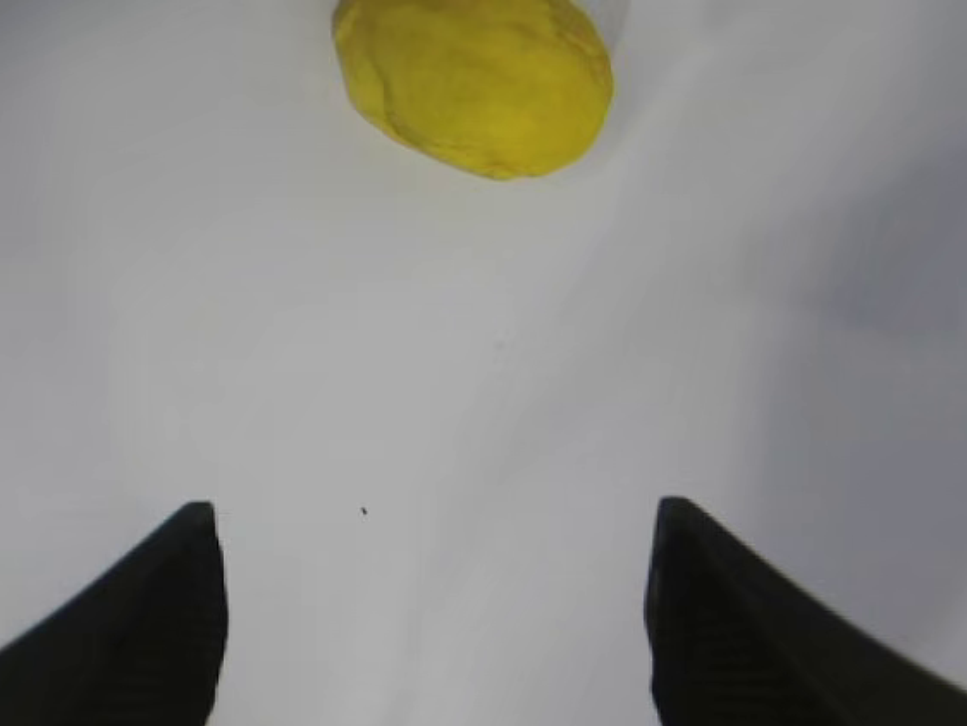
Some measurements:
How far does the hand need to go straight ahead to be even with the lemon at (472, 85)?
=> 10 cm.
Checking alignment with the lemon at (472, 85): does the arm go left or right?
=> right
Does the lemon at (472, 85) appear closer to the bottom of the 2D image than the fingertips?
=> No.
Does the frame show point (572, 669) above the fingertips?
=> No.
